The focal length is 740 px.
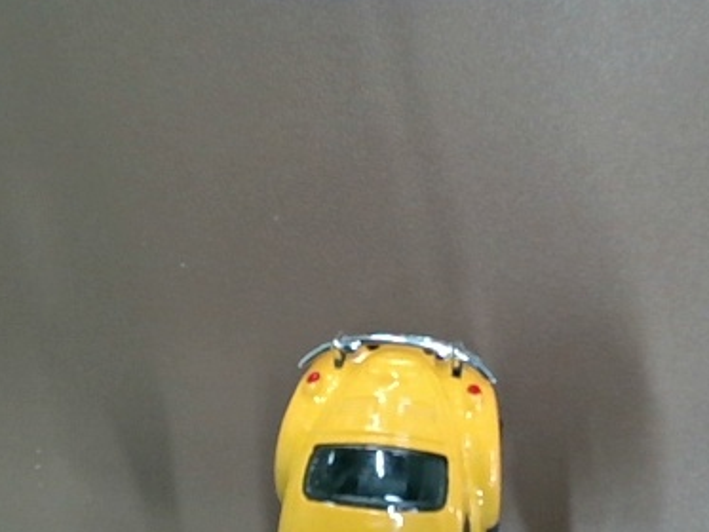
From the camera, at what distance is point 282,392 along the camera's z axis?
15.9 cm

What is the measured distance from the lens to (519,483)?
15.0cm

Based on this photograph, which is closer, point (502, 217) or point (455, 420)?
point (455, 420)

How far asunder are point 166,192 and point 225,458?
0.193ft

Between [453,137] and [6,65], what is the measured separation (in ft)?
0.323

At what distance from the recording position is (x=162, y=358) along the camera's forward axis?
16.4cm

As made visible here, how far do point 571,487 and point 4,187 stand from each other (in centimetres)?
13.9

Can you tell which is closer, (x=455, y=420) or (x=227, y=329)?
(x=455, y=420)

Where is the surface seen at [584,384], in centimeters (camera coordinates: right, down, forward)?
(4.7, 2.4, 14.6)

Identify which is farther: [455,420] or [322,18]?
[322,18]

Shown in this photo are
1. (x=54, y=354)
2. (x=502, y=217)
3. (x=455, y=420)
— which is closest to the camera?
(x=455, y=420)

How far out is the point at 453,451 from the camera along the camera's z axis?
12.4 centimetres

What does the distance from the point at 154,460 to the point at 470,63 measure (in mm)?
109

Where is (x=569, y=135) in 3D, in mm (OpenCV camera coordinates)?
(43, -26, 145)

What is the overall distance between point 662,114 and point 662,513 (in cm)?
8.1

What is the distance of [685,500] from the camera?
14.3 centimetres

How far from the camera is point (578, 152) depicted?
0.145 meters

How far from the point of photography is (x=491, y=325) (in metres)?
0.150

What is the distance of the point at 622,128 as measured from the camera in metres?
0.143

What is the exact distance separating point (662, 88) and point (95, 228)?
12.2cm

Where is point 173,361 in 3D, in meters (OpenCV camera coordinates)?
(-0.039, 0.021, 0.163)

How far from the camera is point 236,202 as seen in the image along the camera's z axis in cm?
15.9

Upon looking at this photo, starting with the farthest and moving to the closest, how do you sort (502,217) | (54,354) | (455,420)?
(54,354)
(502,217)
(455,420)
